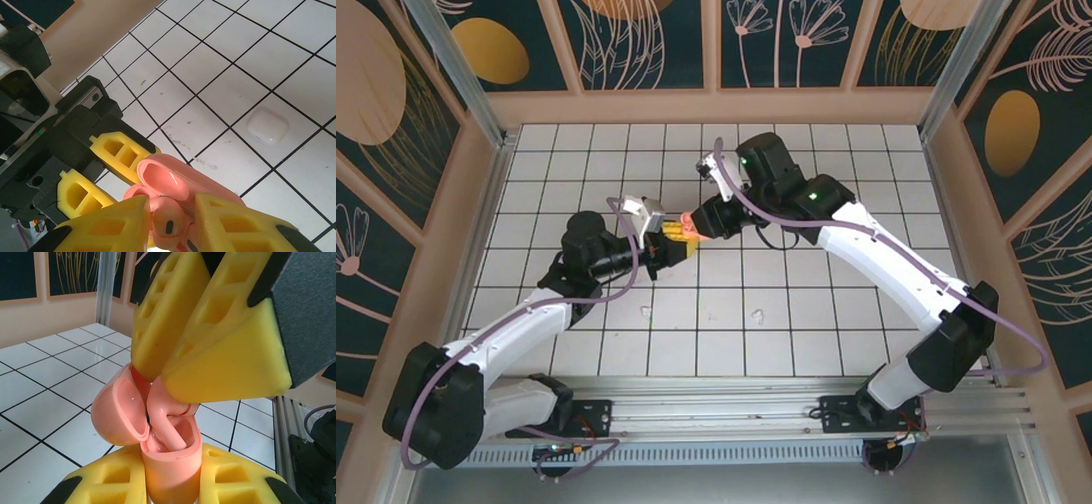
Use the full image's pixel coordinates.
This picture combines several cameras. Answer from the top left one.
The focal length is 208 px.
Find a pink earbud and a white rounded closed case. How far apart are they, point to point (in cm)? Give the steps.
Pink earbud: pixel (169, 223), depth ≈ 8.7 cm
White rounded closed case: pixel (268, 126), depth ≈ 35.3 cm
Gap in the image plane ≈ 17.6 cm
Depth gap = 35.3 - 8.7 = 26.6 cm
Straight-line distance = √(gap in the image plane² + depth gap²) = √(17.6² + 26.6²) = 31.9 cm
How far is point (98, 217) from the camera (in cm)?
7.0
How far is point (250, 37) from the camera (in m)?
0.432
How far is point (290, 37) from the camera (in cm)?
39.9
